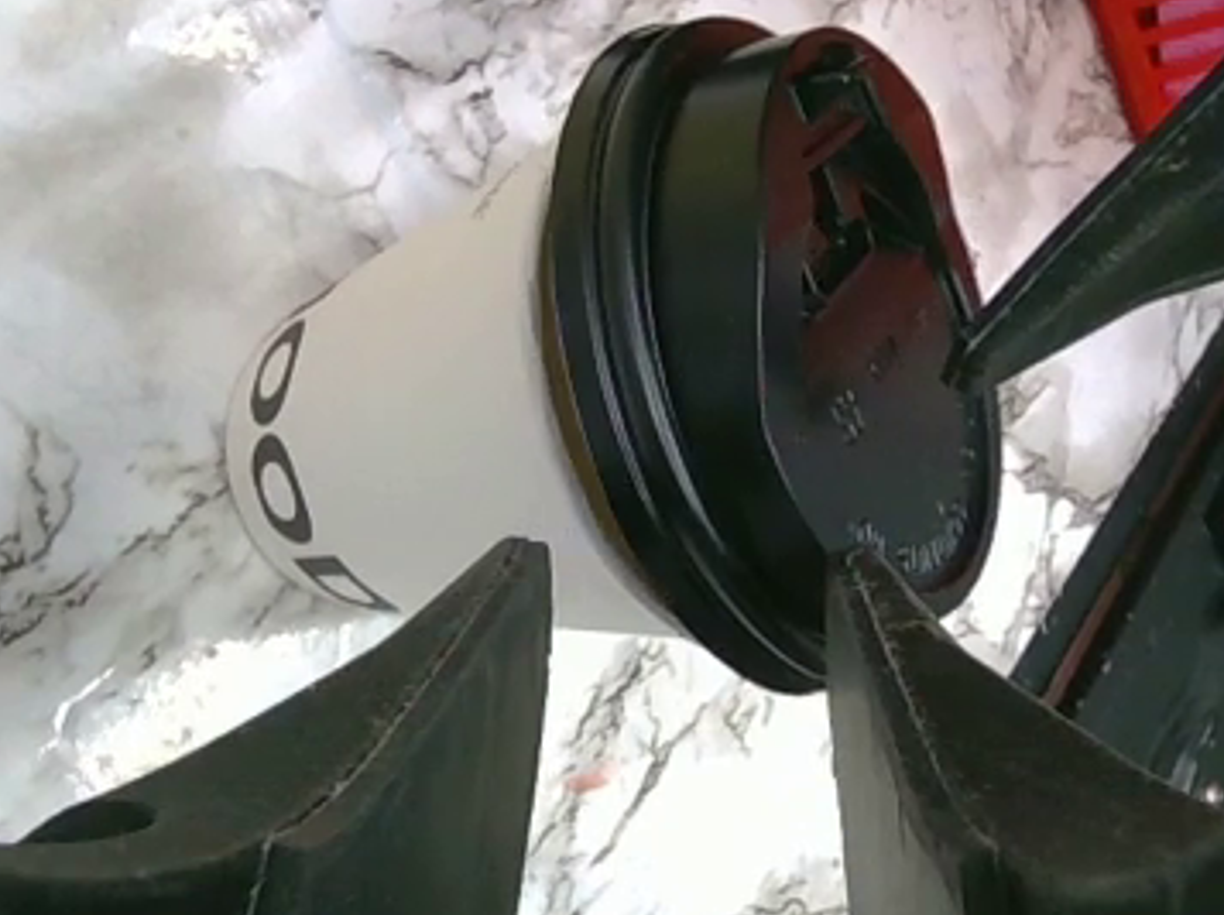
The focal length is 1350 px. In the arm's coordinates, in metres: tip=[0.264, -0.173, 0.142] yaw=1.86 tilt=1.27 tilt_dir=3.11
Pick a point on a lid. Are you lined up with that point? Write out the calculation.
Lid: at (817, 371)
Going straight down, the gripper lands at: (673, 577)
Error right in the picture: about 0.017 m
Error up in the picture: about 0.025 m
Picture right, in the arm's axes = (cos(yaw), sin(yaw)) = (cos(1.86), sin(1.86)) = (-0.285, 0.958)
Picture up, in the arm's axes = (-sin(yaw), cos(yaw)) = (-0.958, -0.285)
Move = error right * picture right + error up * picture up = 0.017 * (-0.285, 0.958) + 0.025 * (-0.958, -0.285) = (-0.029, 0.009) m
Goal = tip + move = (0.264, -0.173) + (-0.029, 0.009) = (0.235, -0.164) m
Length of the move = sqrt((-0.029)^2 + 0.009^2) = 0.030 m
Lined up (within 0.02 m)? 0.030 >= 0.02, so no
